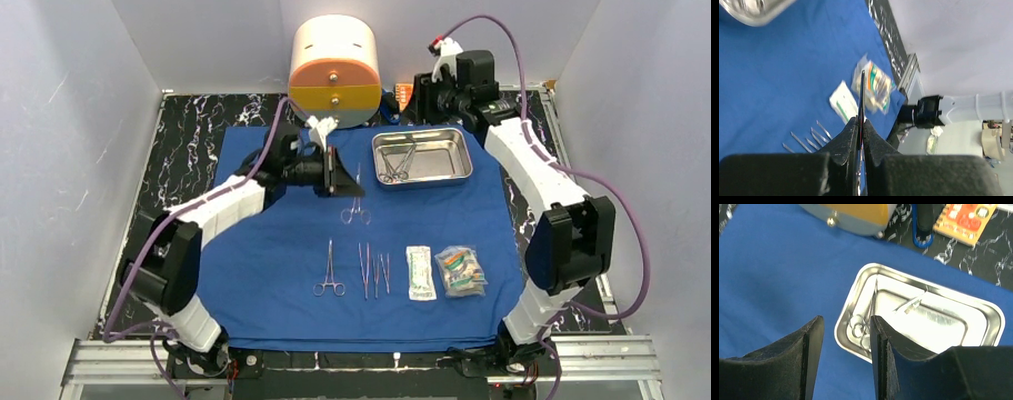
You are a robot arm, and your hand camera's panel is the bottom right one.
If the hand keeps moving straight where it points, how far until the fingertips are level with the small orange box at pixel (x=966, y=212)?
approx. 258mm

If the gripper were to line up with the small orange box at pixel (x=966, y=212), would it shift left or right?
right

